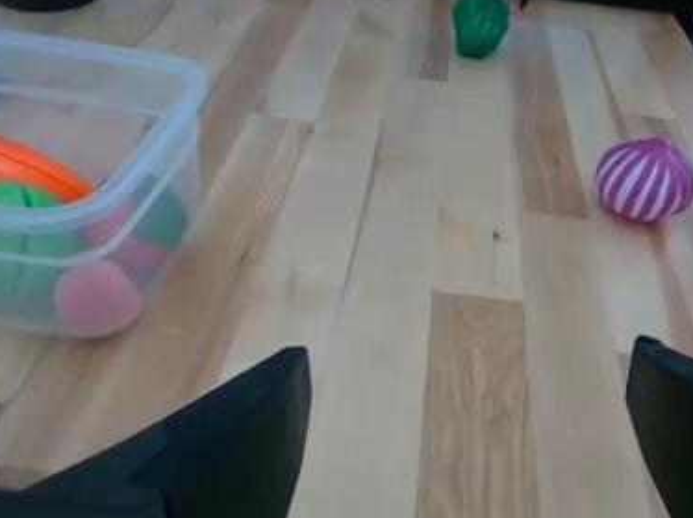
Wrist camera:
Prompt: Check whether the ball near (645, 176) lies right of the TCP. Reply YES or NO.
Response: YES.

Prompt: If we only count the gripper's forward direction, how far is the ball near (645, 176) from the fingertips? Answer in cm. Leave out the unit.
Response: 24

